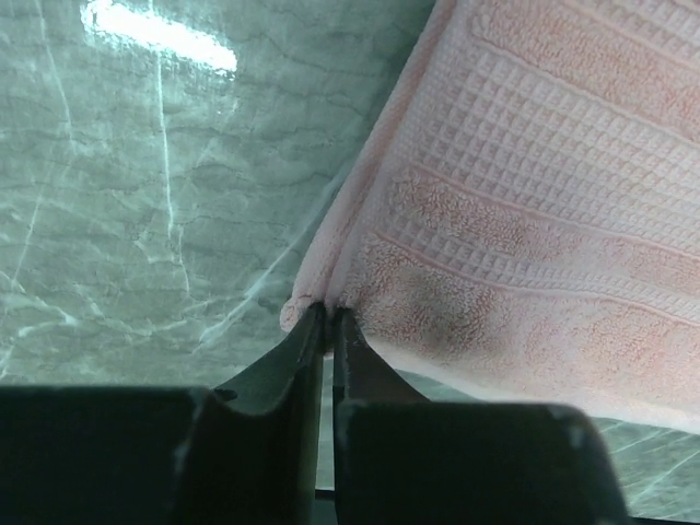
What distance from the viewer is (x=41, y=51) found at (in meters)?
0.095

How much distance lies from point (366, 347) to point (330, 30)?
0.074 m

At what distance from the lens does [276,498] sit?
6.7 centimetres

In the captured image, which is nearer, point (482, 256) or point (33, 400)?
point (33, 400)

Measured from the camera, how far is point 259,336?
0.160 m

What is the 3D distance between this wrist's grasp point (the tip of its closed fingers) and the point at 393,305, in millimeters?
23

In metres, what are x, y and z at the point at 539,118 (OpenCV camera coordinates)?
(0.047, -0.036, 0.105)

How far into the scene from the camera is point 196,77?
0.100 m

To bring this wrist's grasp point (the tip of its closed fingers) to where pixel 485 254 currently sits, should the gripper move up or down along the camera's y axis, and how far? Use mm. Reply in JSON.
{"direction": "up", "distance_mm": 21}

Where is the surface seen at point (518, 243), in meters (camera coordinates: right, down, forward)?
(0.050, -0.006, 0.126)

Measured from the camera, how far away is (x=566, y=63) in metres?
0.098

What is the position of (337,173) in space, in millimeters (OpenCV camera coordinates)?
(-3, -25, 118)

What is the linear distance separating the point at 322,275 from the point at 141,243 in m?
0.056

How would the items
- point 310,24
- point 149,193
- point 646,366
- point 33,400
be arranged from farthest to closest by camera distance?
point 646,366, point 149,193, point 310,24, point 33,400

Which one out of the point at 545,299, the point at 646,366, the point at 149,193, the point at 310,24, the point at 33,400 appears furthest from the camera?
the point at 646,366

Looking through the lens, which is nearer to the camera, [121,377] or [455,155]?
[455,155]

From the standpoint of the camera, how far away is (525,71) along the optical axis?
9.8 cm

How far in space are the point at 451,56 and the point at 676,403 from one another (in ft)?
0.611

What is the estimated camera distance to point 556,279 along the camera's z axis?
0.136 meters

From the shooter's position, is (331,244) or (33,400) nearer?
(33,400)

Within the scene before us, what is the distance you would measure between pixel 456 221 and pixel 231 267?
0.071 m

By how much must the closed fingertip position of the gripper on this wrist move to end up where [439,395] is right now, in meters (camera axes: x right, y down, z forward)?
(0.045, 0.038, 0.034)

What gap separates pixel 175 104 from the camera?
0.340 feet

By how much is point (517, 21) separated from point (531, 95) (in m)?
0.017

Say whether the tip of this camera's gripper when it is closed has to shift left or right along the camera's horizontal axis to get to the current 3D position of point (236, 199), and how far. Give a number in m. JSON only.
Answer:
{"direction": "left", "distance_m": 0.026}

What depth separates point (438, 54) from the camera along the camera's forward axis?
0.097m

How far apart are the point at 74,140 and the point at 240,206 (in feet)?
0.145
